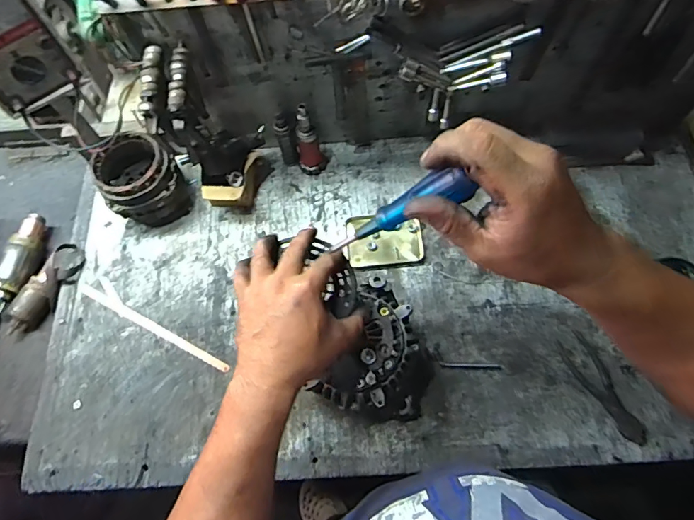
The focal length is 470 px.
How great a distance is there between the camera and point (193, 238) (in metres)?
0.83

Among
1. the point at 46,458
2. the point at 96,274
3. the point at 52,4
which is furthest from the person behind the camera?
the point at 52,4

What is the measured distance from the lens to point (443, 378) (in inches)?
27.75

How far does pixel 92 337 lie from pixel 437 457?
581 mm

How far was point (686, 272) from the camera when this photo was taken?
0.67m

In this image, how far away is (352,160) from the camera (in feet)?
2.89

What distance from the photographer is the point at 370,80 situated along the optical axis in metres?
0.76

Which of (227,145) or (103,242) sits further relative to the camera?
(103,242)

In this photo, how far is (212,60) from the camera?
2.221 ft

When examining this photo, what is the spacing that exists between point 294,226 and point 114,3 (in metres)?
0.41

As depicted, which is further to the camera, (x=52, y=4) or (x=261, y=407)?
(x=52, y=4)

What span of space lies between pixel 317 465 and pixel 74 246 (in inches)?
22.74

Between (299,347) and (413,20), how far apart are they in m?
0.49

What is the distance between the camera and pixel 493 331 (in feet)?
2.40

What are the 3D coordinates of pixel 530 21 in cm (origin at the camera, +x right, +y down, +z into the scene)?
(25.4, -33.1, 64.4)

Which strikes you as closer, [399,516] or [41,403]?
[399,516]

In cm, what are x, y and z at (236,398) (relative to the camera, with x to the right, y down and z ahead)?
(-9.8, 12.2, 41.0)

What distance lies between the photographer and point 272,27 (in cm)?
64.8

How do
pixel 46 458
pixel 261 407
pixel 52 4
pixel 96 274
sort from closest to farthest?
pixel 261 407
pixel 46 458
pixel 96 274
pixel 52 4

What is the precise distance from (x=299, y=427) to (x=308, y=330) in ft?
1.05

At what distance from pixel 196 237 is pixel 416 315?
0.41m

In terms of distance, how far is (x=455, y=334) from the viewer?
73.3 centimetres

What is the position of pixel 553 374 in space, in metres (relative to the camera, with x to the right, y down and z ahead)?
(0.311, 0.173, 0.698)
